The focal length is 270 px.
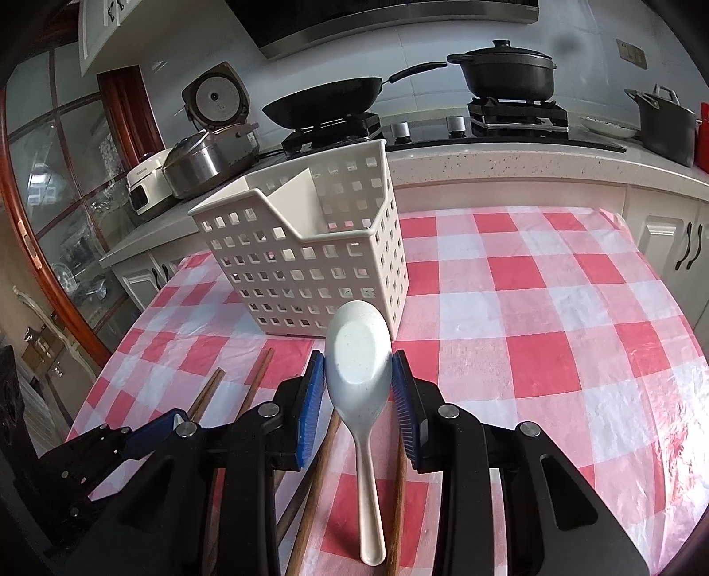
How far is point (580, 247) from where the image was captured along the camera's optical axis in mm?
248

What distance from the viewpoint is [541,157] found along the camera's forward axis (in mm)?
280

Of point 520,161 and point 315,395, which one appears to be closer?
point 315,395

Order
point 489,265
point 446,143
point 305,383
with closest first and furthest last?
point 305,383, point 489,265, point 446,143

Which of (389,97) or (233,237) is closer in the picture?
(233,237)

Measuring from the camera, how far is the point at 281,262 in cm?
19.4

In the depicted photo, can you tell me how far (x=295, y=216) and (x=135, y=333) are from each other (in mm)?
396

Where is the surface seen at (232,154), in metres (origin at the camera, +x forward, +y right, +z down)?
(0.707, -0.381, -0.427)

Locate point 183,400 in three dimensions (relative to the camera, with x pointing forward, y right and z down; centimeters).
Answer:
(22.5, -17.7, 11.0)

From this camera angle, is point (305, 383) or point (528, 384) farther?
point (528, 384)

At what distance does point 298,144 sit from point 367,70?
440 mm

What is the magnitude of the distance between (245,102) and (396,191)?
0.77m

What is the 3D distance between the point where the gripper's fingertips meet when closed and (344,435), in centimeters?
7.5

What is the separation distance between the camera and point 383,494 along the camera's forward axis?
132mm

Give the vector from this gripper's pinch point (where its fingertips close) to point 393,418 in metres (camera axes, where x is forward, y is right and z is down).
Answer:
(0.044, 0.025, 0.049)

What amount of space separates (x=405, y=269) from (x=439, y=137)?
0.31m

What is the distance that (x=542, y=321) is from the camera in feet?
0.64

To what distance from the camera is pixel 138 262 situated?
0.66m

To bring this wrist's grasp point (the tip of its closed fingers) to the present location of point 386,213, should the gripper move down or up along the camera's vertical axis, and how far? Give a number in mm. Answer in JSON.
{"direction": "up", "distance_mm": 94}

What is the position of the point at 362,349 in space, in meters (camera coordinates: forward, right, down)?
(0.116, 0.003, 0.025)

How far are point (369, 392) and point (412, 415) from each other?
35 millimetres

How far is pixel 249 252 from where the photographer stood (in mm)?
197

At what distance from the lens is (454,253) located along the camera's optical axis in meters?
0.30

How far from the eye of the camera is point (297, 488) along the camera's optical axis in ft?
0.47

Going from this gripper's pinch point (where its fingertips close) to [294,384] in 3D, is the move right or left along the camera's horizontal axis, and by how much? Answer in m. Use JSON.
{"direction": "left", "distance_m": 0.024}

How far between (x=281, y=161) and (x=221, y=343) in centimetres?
51.3

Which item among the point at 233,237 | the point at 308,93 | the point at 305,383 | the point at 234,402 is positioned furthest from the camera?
the point at 308,93
